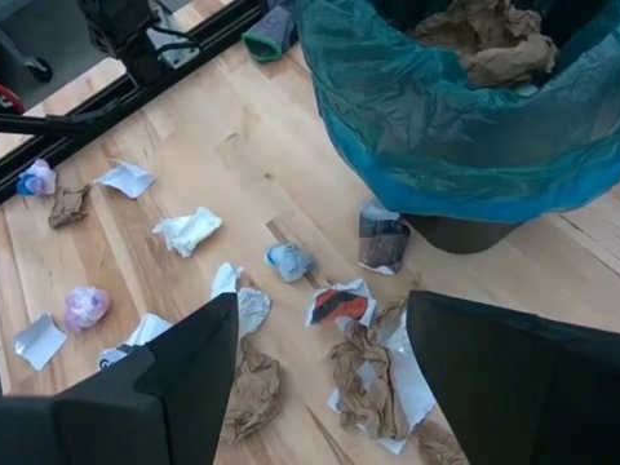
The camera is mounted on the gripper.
How much is the width of the white paper scrap at x=39, y=341, in centimetres? Number only. -> 5.0
At what distance from the camera does the white paper scrap at x=39, y=341 appear, in centimetres? Number only. -> 49.4
